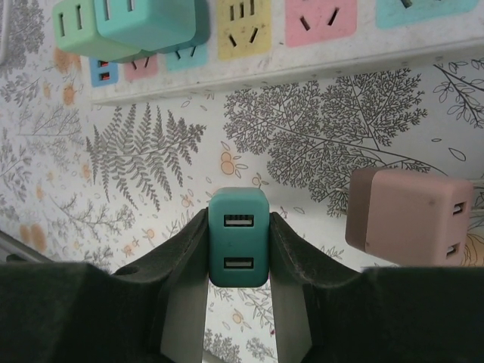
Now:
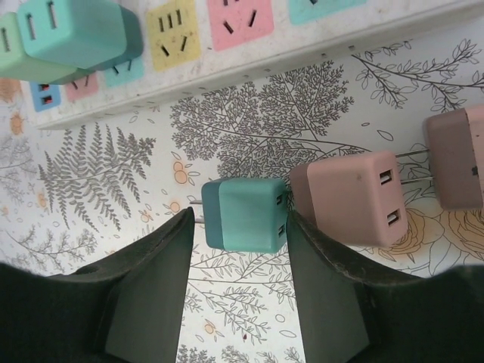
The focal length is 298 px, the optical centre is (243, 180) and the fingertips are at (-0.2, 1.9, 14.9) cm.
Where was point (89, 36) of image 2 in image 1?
[161, 21]
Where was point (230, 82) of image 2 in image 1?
[294, 79]
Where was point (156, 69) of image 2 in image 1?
[221, 59]
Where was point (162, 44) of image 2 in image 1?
[230, 34]
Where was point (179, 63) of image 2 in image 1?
[246, 55]
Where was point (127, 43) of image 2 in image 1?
[196, 30]
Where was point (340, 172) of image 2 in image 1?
[411, 191]
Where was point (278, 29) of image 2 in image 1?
[361, 32]
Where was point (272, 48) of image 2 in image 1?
[351, 51]
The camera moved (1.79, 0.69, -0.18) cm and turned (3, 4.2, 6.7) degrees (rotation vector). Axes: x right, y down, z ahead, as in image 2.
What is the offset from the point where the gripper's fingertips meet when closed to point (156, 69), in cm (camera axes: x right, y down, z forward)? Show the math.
Match in image 1: (221, 59)
Lens distortion: small
With the camera's turn undone = (221, 59) rotated by (-3, -4.2, -6.7) degrees = (187, 80)
Disparity in x = 187 − 156 = 31 px
Pixels from centre = 187 − 243 = -56 px
Depth = (focal length × move right − pixels from centre × move ahead) ÷ disparity = (298 × 1.79 − (-56) × (-0.18)) ÷ 31 = (533.42 − 10.08) ÷ 31 = 523.34 ÷ 31 = 16.9 cm
Right of the camera = (x − centre x) × depth ÷ focal length = (156 − 243) × 16.9 ÷ 298 = -4.9 cm
Down from the camera = (y − centre y) × depth ÷ focal length = (69 − 180) × 16.9 ÷ 298 = -6.3 cm
From the fingertips = (right, down, depth) − fingertips = (-4.9, -6.3, 16.9) − (-0.2, 1.9, 14.9) = (-4.7, -8.2, 2.0) cm
Between the fingers? no
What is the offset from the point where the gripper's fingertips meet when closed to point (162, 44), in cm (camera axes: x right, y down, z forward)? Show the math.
Match in image 1: (230, 34)
Lens distortion: small
With the camera's turn undone = (230, 34) rotated by (-3, -4.2, -6.7) degrees = (193, 56)
Disparity in x = 193 − 162 = 31 px
Pixels from centre = 193 − 243 = -50 px
Depth = (focal length × move right − pixels from centre × move ahead) ÷ disparity = (298 × 1.79 − (-50) × (-0.18)) ÷ 31 = (533.42 − 9) ÷ 31 = 524.42 ÷ 31 = 16.9 cm
Right of the camera = (x − centre x) × depth ÷ focal length = (162 − 243) × 16.9 ÷ 298 = -4.6 cm
Down from the camera = (y − centre y) × depth ÷ focal length = (44 − 180) × 16.9 ÷ 298 = -7.7 cm
From the fingertips = (right, down, depth) − fingertips = (-4.6, -7.7, 16.9) − (-0.2, 1.9, 14.9) = (-4.4, -9.6, 2.0) cm
Between the fingers? no
